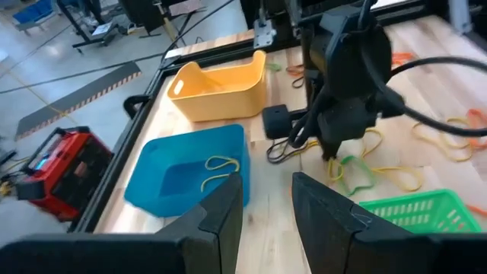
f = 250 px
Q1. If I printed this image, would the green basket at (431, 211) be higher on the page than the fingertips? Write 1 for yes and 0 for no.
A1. 0

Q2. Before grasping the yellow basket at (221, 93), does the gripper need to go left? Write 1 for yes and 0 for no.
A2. 1

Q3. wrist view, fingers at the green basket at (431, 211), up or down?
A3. down

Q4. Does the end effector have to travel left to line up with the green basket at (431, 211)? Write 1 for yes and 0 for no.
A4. 0

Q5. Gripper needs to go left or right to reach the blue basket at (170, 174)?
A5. left

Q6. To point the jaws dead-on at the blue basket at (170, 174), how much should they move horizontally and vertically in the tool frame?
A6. left 0.152 m, down 0.163 m

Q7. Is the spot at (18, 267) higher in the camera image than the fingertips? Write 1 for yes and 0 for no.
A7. 0

